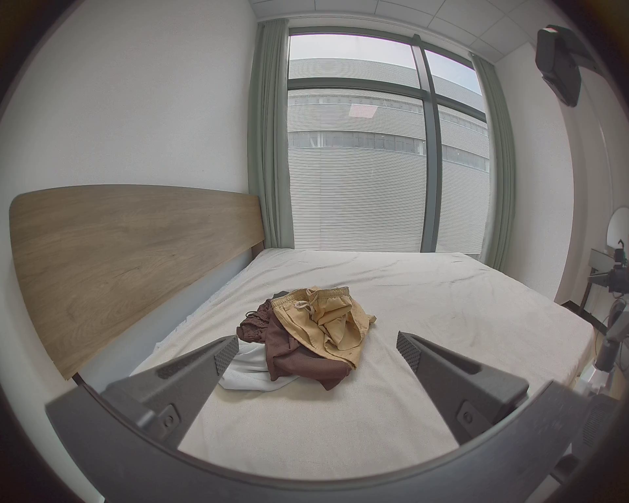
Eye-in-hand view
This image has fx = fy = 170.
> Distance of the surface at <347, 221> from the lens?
156.3 centimetres
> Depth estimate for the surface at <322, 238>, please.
160.0 centimetres
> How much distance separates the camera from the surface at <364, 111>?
130.8 centimetres
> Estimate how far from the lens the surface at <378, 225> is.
156.5 centimetres
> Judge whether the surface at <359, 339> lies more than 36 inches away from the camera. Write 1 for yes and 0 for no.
0
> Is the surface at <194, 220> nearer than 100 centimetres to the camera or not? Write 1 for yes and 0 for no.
1
